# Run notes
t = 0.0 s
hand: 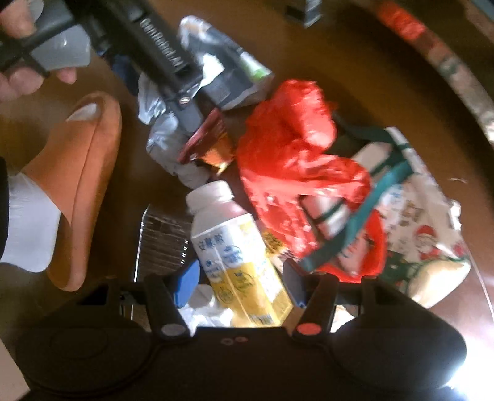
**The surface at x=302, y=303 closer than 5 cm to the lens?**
Nope.

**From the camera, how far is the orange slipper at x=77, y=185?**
20.3 cm.

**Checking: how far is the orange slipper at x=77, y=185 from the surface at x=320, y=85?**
29.1 cm.

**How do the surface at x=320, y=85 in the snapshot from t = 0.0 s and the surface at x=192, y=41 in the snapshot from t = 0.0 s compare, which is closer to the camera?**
The surface at x=192, y=41 in the snapshot from t = 0.0 s.

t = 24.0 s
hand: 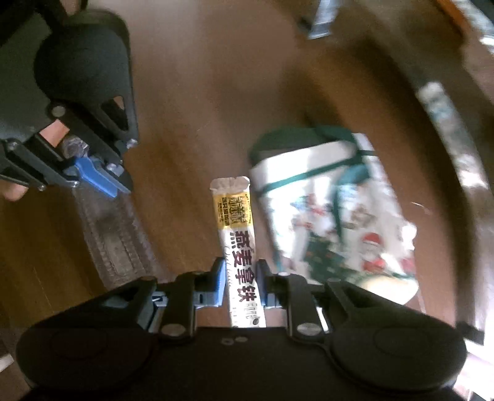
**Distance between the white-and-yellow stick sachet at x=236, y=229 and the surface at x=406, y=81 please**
36.0 cm.

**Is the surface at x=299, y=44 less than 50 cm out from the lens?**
Yep.

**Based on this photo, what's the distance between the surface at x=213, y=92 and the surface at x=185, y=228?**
15.8 cm.

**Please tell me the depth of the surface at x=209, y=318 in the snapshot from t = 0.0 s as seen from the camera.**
17.6 cm.

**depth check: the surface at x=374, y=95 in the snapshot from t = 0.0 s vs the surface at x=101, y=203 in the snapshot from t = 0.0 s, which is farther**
The surface at x=101, y=203 in the snapshot from t = 0.0 s.

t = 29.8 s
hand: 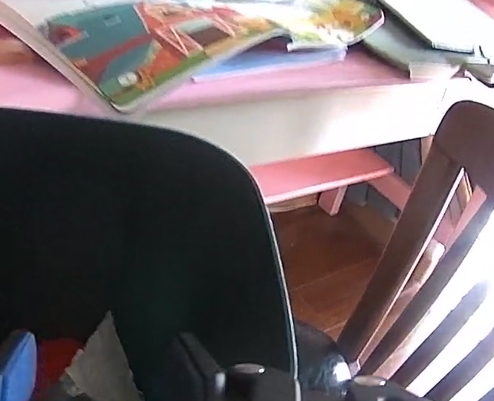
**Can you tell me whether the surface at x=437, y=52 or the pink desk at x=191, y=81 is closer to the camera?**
The pink desk at x=191, y=81.

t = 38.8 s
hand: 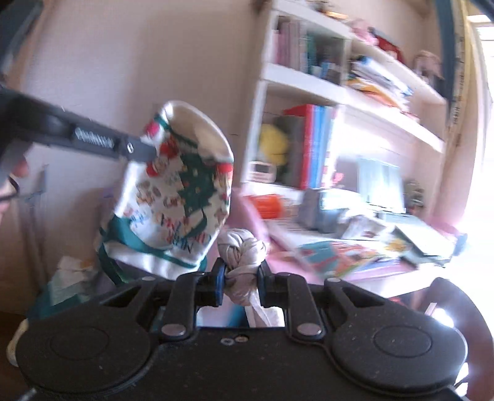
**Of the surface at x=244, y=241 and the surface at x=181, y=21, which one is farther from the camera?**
The surface at x=181, y=21.

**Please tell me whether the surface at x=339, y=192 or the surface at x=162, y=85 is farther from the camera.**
The surface at x=162, y=85.

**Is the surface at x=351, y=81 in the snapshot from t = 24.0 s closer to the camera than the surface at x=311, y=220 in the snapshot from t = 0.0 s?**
Nope.

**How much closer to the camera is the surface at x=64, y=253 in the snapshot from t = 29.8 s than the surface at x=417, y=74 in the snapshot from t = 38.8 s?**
45.3 cm.

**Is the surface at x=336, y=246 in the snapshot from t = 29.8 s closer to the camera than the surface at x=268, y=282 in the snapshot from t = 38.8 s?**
Nope.

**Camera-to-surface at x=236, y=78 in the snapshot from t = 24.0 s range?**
24.4 cm.

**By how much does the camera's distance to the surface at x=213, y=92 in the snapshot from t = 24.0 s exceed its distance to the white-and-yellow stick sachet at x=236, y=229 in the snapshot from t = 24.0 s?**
10.0 cm.

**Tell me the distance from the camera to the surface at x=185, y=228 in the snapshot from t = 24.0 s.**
23.0 cm.

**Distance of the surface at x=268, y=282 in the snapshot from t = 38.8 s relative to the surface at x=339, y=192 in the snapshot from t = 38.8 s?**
53.7 cm.

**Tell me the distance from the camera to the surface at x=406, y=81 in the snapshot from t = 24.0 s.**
25.4 cm.

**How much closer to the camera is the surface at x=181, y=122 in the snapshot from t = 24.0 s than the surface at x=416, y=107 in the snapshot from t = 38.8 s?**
72.9 cm.

